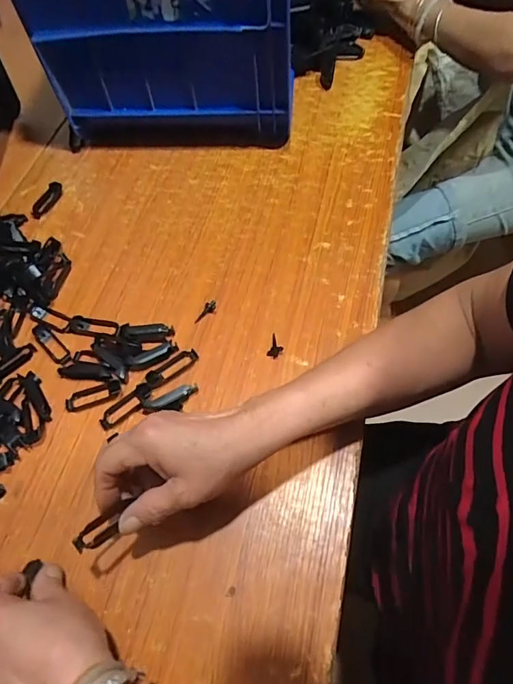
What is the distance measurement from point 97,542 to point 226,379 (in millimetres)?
187

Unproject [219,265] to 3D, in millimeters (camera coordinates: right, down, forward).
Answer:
(-44, -89, 520)

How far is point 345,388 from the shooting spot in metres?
0.348

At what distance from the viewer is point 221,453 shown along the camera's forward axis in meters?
0.317

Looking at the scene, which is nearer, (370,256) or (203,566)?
(203,566)

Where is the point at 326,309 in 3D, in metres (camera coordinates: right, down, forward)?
(0.076, -0.035, 0.481)

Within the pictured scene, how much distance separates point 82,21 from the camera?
1.626 ft

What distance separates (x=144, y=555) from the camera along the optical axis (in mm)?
373

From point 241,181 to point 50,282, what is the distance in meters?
0.268

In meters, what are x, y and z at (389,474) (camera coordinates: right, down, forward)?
(0.142, 0.141, 0.474)

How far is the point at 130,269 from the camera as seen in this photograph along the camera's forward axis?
52.5 centimetres

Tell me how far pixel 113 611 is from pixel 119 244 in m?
0.392

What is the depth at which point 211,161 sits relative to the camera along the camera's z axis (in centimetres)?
60.5

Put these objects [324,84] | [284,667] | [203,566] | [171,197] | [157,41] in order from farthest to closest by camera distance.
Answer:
[324,84] > [171,197] > [157,41] > [203,566] > [284,667]

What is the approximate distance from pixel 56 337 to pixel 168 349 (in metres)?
0.131

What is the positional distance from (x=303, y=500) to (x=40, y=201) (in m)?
0.488

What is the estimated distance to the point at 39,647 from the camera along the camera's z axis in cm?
27.1

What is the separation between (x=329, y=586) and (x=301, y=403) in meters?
0.150

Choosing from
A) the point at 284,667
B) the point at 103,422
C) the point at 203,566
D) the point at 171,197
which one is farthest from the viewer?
the point at 171,197

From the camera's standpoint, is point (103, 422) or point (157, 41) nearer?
point (103, 422)

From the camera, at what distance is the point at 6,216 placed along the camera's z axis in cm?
56.4

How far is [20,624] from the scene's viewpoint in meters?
0.277

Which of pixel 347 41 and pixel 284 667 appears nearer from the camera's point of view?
pixel 284 667
